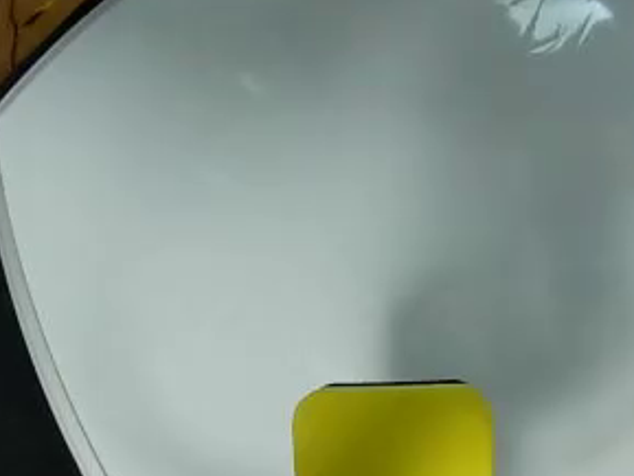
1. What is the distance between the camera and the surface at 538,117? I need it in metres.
I'd estimate 0.19 metres.
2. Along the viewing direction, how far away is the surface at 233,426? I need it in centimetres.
About 19 centimetres.
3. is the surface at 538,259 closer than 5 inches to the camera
nope
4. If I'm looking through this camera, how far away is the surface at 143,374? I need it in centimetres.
21 centimetres, roughly.
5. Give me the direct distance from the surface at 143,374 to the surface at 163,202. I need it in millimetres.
Estimated: 85 millimetres.
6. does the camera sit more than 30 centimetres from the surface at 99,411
nope
